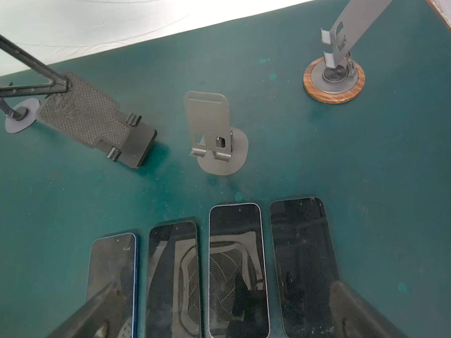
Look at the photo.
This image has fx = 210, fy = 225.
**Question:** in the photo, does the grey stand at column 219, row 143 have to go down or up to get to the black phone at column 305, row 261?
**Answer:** down

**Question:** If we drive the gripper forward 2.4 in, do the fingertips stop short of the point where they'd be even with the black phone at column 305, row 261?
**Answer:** yes

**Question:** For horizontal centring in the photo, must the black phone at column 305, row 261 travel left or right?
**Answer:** left

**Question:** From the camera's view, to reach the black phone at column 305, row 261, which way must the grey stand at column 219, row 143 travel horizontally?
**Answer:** right

